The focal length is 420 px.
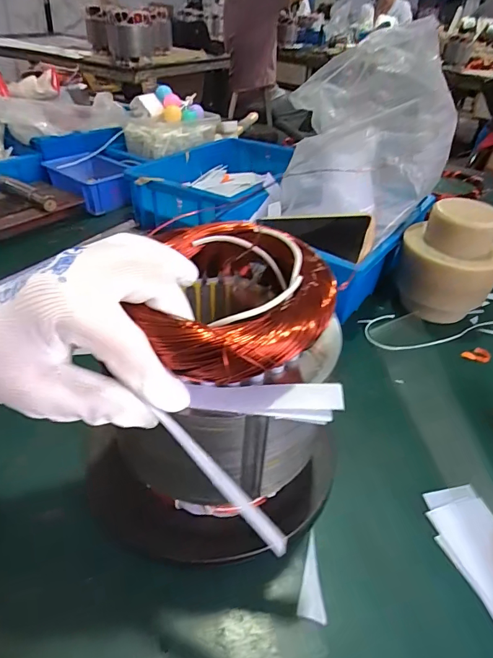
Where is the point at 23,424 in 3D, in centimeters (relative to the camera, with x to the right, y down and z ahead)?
(-17.7, 7.6, 33.7)

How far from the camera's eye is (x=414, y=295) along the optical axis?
49.3cm

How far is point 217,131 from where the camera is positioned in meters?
0.869

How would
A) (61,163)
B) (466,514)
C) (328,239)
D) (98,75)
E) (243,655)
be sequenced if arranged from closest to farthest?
(243,655) < (466,514) < (328,239) < (61,163) < (98,75)

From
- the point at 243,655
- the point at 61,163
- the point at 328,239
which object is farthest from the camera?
the point at 61,163

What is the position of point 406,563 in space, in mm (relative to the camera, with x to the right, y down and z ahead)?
(113, 166, 300)

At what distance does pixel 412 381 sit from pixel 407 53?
1.132 ft

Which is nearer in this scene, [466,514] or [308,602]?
[308,602]

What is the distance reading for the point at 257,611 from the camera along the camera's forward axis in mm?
269

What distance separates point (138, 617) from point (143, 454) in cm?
10.4

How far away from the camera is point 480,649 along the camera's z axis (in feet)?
0.860

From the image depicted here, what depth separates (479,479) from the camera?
0.346 meters

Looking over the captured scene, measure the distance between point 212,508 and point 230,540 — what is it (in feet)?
0.082

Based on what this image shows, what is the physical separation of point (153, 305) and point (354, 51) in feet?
1.299

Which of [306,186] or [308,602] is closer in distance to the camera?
[308,602]

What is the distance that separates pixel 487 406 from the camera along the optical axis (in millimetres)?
416

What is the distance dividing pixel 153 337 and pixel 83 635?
0.637ft

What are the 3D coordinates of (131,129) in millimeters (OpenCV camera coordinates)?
(-198, -343, 731)

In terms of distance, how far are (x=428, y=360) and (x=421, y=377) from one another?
0.029m

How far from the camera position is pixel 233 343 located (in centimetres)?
20.1

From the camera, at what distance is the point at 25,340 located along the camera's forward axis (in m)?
0.192

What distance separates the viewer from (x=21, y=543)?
293 mm

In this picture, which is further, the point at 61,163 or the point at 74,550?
the point at 61,163
